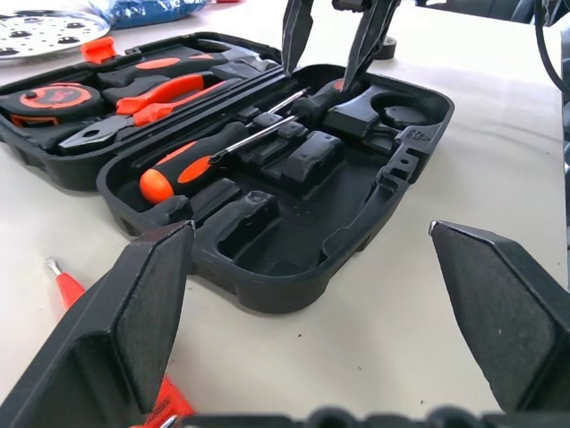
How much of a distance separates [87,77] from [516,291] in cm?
34.4

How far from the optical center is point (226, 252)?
0.17 m

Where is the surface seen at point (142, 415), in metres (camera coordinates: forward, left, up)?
(0.070, 0.029, -0.041)

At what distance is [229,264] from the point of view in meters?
0.15

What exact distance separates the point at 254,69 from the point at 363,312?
247mm

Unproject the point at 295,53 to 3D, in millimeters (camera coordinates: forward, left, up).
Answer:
(279, -9, 128)

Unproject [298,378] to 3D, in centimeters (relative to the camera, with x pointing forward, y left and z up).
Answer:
(14.2, -0.5, -6.7)

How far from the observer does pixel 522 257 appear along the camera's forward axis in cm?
7.2

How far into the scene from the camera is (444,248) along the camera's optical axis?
0.10 metres

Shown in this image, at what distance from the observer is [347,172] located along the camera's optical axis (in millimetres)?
243

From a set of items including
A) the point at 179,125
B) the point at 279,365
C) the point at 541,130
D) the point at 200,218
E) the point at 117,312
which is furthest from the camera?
the point at 541,130

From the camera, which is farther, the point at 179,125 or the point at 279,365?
the point at 179,125

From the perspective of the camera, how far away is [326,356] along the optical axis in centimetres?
14.9

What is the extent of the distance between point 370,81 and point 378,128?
69 mm

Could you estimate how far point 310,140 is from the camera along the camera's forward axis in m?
0.23

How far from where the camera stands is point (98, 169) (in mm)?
212

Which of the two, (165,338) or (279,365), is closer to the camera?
(165,338)

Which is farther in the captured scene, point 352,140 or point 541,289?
point 352,140

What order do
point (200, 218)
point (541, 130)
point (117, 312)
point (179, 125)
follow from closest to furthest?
1. point (117, 312)
2. point (200, 218)
3. point (179, 125)
4. point (541, 130)

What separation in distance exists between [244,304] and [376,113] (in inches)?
7.03

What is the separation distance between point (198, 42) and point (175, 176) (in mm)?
246

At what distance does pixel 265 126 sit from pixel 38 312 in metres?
0.17

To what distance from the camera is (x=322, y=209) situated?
0.21 meters
